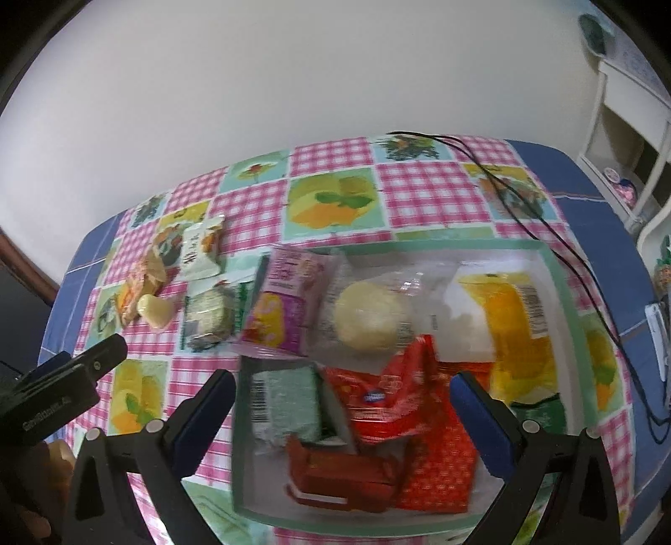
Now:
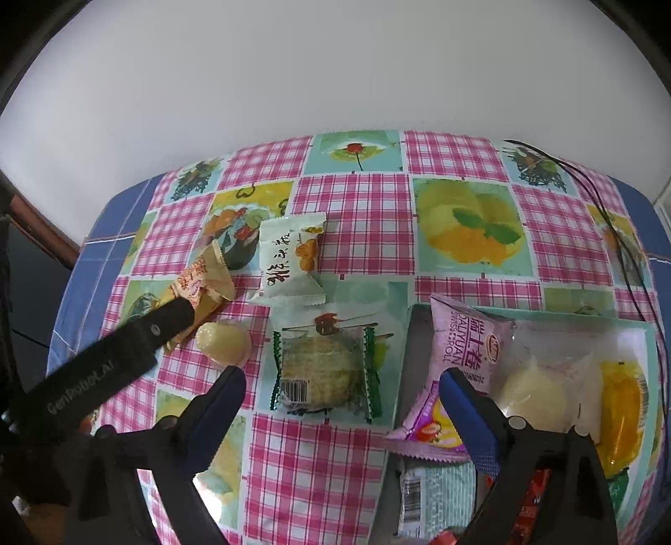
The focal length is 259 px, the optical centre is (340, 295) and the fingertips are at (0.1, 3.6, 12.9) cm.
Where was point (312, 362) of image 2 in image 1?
[201, 307]
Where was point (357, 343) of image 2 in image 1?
[232, 292]
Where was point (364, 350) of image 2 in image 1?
[237, 296]
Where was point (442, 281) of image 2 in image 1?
[298, 244]
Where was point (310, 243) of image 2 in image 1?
[210, 236]
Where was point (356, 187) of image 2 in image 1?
[250, 195]
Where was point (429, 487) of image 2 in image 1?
[272, 388]
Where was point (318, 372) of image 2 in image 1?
[205, 313]
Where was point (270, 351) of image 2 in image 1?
[184, 310]
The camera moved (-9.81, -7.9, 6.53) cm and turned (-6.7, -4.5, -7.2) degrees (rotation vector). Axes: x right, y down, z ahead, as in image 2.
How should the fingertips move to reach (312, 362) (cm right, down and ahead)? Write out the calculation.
Match in image 1: (201, 307)
Lens distortion: large, but it mostly cancels out here
Without the rotation = (201, 307) rotated by (6.7, 4.5, 7.2) degrees = (227, 261)
Parallax in y = 261 − 362 = -101 px
Pixels from centre = 261 − 295 = -34 px
Depth = (focal length × move down − pixels from centre × move ahead) ÷ parallax = (259 × (-7.9) − (-34) × 6.53) ÷ (-101) = (-2046.1 − (-222.02)) ÷ (-101) = -1824.08 ÷ (-101) = 18.1 cm
Right of the camera ≈ -2.0 cm
Down from the camera ≈ 4.9 cm
Offset = (right, down, depth) − fingertips = (-2.0, 4.9, 18.1) − (0.1, 3.6, 12.9) = (-2.1, 1.3, 5.2) cm
Would the fingertips close on that exact spot? no
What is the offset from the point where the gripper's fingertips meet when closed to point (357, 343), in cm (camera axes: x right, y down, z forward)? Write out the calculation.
Match in image 1: (232, 292)
Lens distortion: too large to triangulate
Depth ≈ 18.4 cm
Right of the camera = (x − centre x) × depth ÷ focal length = (357 − 340) × 18.4 ÷ 259 = 1.2 cm
Down from the camera = (y − centre y) × depth ÷ focal length = (343 − 295) × 18.4 ÷ 259 = 3.4 cm
Offset = (right, down, depth) − fingertips = (1.2, 3.4, 18.4) − (0.1, 3.6, 12.9) = (1.1, -0.2, 5.5) cm
Would the fingertips close on that exact spot? no
